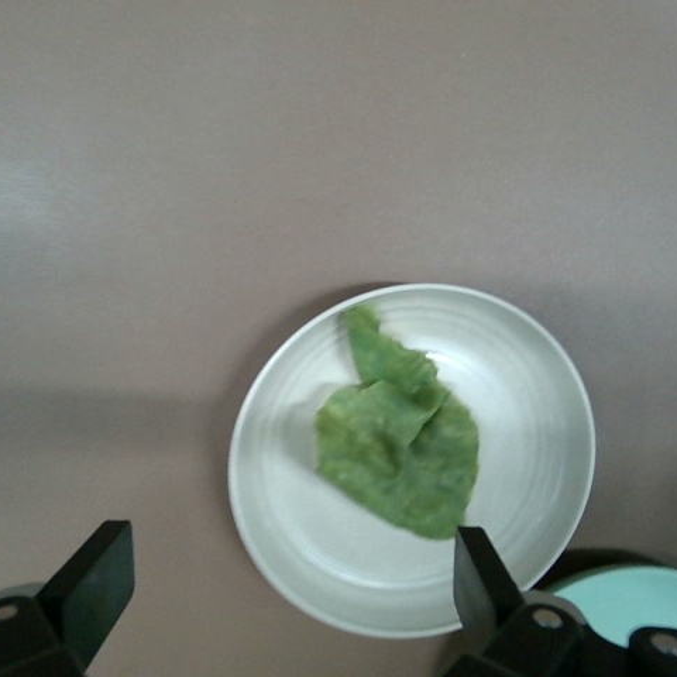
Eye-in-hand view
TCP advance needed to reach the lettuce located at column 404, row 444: 5in
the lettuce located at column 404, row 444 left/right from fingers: right by 2in
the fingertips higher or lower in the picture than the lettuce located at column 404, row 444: lower
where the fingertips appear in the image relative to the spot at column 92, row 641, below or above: above
